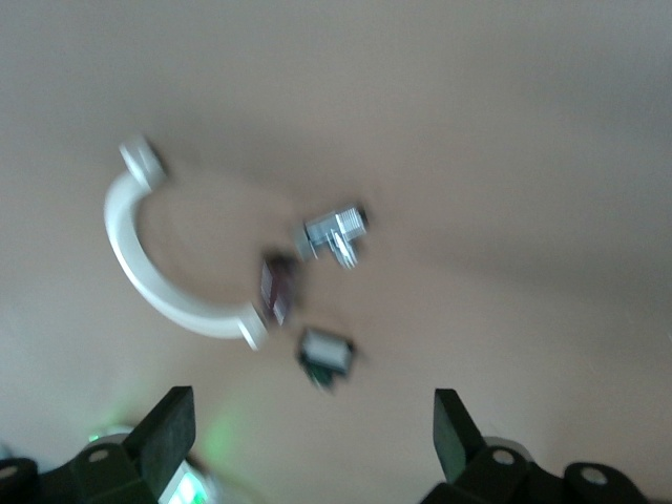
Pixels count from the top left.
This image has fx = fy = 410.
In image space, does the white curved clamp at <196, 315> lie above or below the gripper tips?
Above

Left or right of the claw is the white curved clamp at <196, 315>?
Left

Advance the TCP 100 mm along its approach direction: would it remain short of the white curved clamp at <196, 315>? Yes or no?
Yes

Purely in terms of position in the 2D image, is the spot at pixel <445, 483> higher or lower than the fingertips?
Lower

